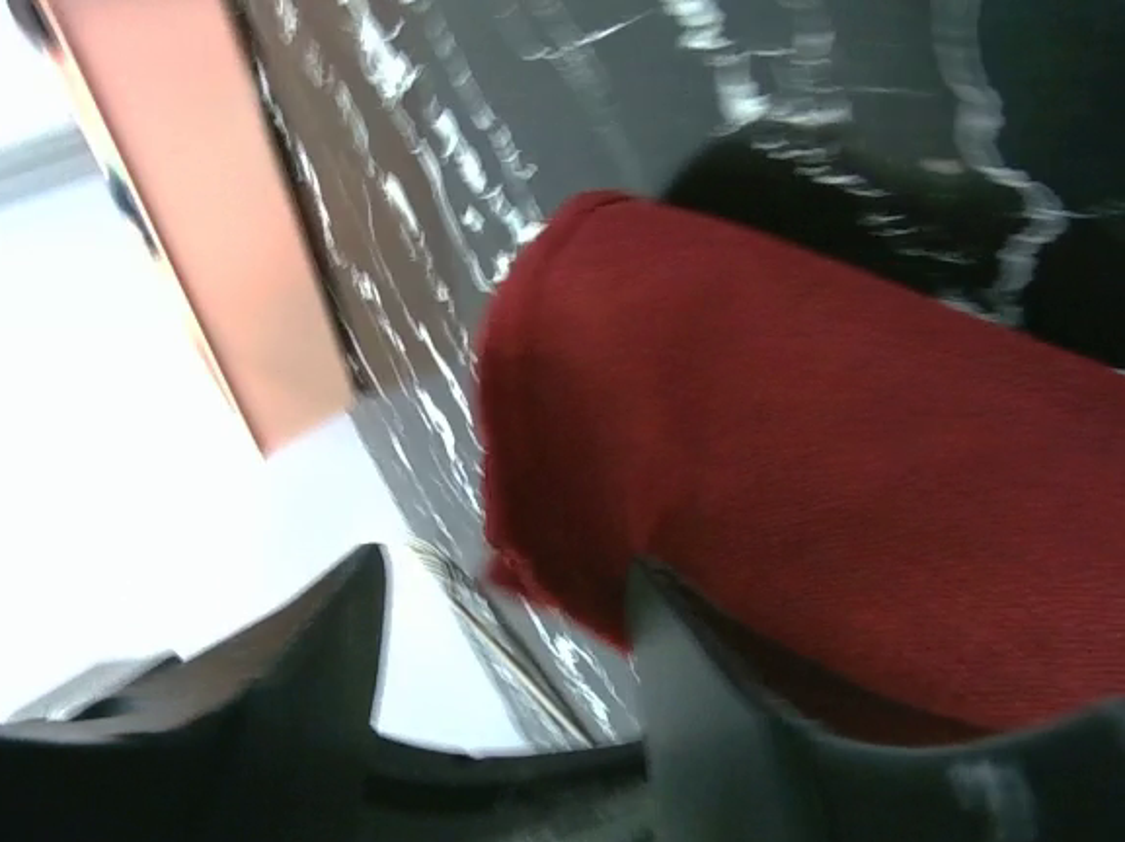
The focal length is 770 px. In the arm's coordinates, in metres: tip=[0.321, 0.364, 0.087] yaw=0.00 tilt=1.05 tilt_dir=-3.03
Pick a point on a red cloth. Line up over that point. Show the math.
Red cloth: at (884, 476)
Spot straight below the gripper: (595, 525)
Error right in the picture ≈ 0.033 m
Error up in the picture ≈ 0.039 m
Picture right, in the arm's axes = (cos(yaw), sin(yaw)) = (cos(0.00), sin(0.00)) = (1.000, 0.000)
Picture up, in the arm's axes = (-sin(yaw), cos(yaw)) = (0.000, 1.000)
Move = error right × picture right + error up × picture up = 0.033 × (1.000, 0.000) + 0.039 × (0.000, 1.000) = (0.033, 0.039) m
Target = tip + move = (0.321, 0.364) + (0.033, 0.039) = (0.354, 0.403) m
Length of the move = √(0.033² + 0.039²) = 0.051 m
Lined up before the move (within 0.02 m)? 0.051 ≥ 0.02, so no
